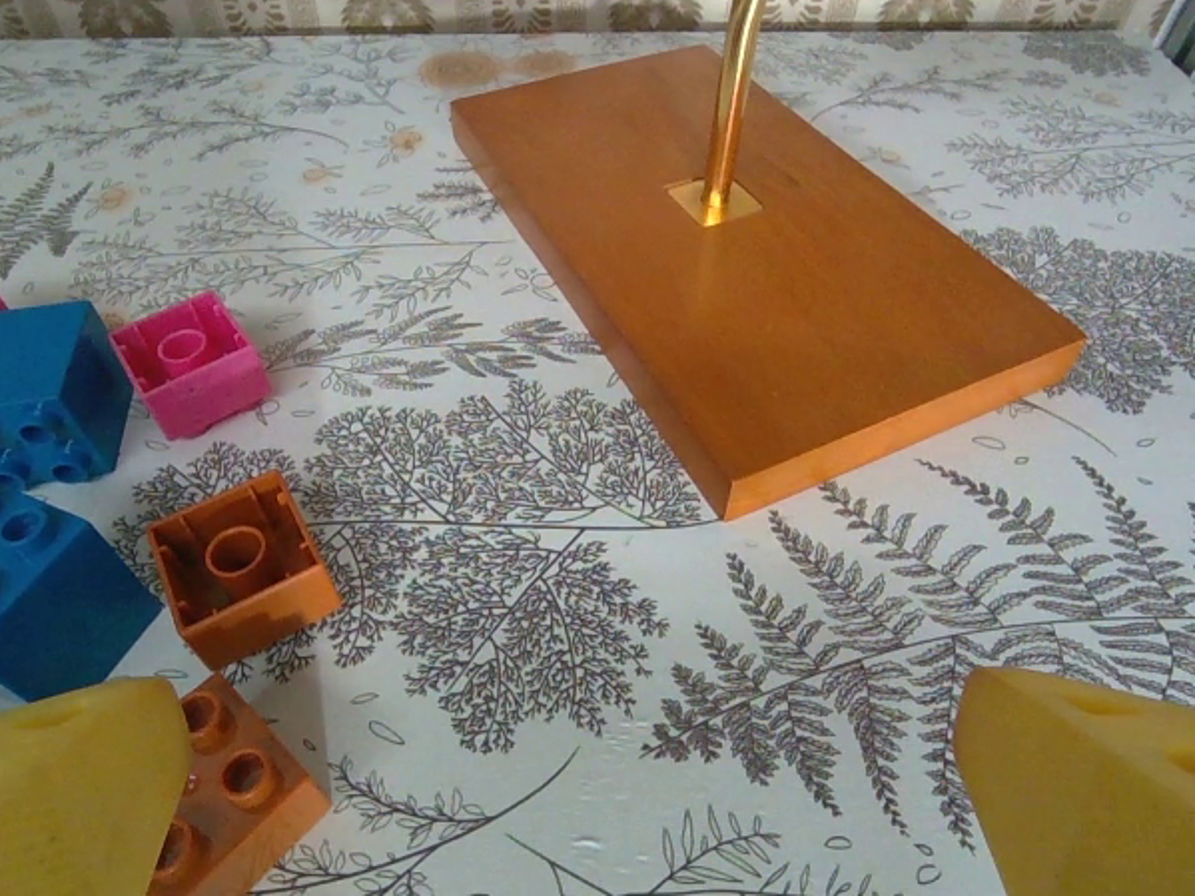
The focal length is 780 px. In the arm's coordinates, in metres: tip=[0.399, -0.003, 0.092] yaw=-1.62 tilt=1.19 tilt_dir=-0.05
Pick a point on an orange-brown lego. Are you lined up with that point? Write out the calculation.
Orange-brown lego: pixel (242, 563)
Spot straight below the gripper: (578, 875)
Gap right in the picture ≈ -0.076 m
Gap up in the picture ≈ 0.062 m
Picture right, in the arm's axes = (cos(yaw), sin(yaw)) = (cos(-1.62), sin(-1.62)) = (-0.049, -0.999)
Picture up, in the arm's axes = (-sin(yaw), cos(yaw)) = (0.999, -0.049)
Move = gap right · picture right + gap up · picture up = -0.076 · (-0.049, -0.999) + 0.062 · (0.999, -0.049) = (0.066, 0.073) m
Goal = tip + move = (0.399, -0.003) + (0.066, 0.073) = (0.465, 0.070) m
Distance to move = √(0.066² + 0.073²) = 0.098 m
Lined up (within 0.02 m)? 0.098 ≥ 0.02, so no
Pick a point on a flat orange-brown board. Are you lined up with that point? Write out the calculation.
Flat orange-brown board: pixel (777, 278)
Spot straight below the gripper: (578, 875)
Gap right in the picture ≈ 0.066 m
Gap up in the picture ≈ 0.158 m
Picture right, in the arm's axes = (cos(yaw), sin(yaw)) = (cos(-1.62), sin(-1.62)) = (-0.049, -0.999)
Picture up, in the arm's axes = (-sin(yaw), cos(yaw)) = (0.999, -0.049)
Move = gap right · picture right + gap up · picture up = 0.066 · (-0.049, -0.999) + 0.158 · (0.999, -0.049) = (0.155, -0.074) m
Goal = tip + move = (0.399, -0.003) + (0.155, -0.074) = (0.554, -0.077) m
Distance to move = √(0.155² + (-0.074)²) = 0.172 m
Lined up (within 0.02 m)? 0.172 ≥ 0.02, so no
